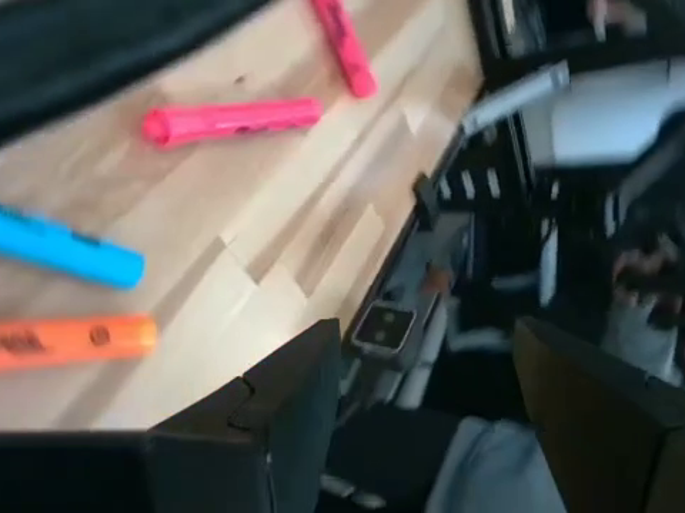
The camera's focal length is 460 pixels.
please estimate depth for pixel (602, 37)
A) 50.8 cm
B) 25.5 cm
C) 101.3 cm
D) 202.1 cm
A) 50.8 cm

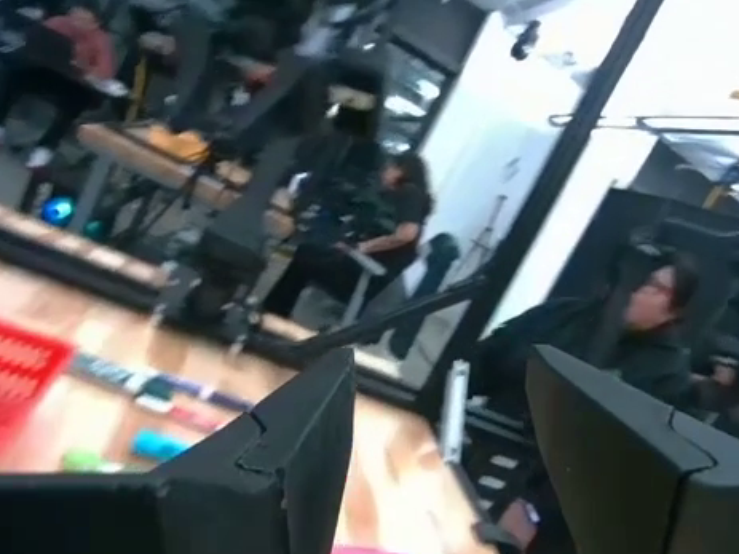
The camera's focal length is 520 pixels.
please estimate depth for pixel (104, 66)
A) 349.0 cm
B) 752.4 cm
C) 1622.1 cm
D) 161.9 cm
A) 349.0 cm

